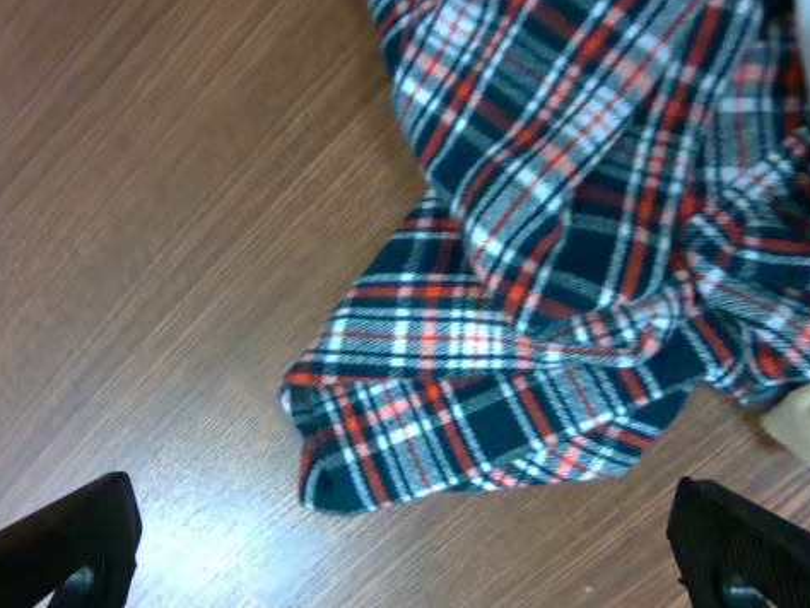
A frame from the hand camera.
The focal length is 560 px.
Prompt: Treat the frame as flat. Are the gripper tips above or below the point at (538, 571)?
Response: In the frame, the gripper tips are above the point at (538, 571).

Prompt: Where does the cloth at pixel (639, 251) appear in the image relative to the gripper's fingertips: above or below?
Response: In the image, the cloth at pixel (639, 251) is above the gripper's fingertips.

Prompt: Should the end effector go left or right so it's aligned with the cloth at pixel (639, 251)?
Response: The answer is right.

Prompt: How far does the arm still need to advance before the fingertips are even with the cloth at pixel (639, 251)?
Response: Approx. 0.119m.

